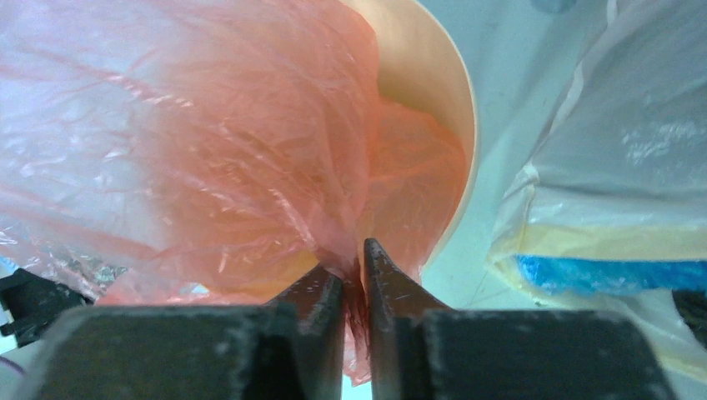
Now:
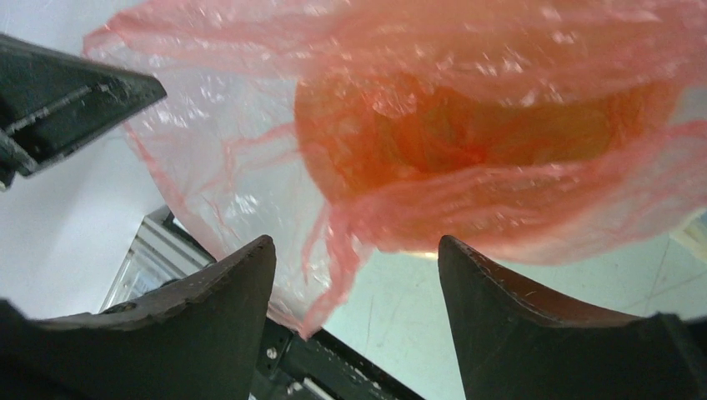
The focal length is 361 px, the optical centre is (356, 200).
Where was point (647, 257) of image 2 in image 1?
[474, 271]
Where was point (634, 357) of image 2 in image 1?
on the gripper
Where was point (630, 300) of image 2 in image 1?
[456, 304]
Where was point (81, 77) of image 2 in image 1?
moved
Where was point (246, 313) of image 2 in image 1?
on the gripper
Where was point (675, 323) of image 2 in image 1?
on the gripper
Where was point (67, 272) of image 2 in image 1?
out of view
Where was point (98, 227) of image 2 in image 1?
out of view
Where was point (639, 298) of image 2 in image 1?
[463, 304]
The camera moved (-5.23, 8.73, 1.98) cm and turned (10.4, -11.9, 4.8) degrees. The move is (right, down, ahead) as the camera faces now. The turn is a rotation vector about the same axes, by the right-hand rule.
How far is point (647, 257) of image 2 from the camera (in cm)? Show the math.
In image 1: (474, 271)
Lens distortion: small
With the camera's turn undone = (474, 271) rotated by (-10.4, 11.9, -4.8) degrees = (584, 338)
Parallax in y = 338 − 257 = 81 px
Pixels from centre = 338 − 200 = 138 px
Depth = (focal length × move down − pixels from centre × move ahead) / parallax = (361 × 8.73 − 138 × 1.98) / 81 = (3151.53 − 273.24) / 81 = 2878.29 / 81 = 35.5 cm
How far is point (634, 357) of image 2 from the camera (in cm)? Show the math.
In image 1: it moves with the camera, so can't triangulate
Depth ≈ 4.9 cm
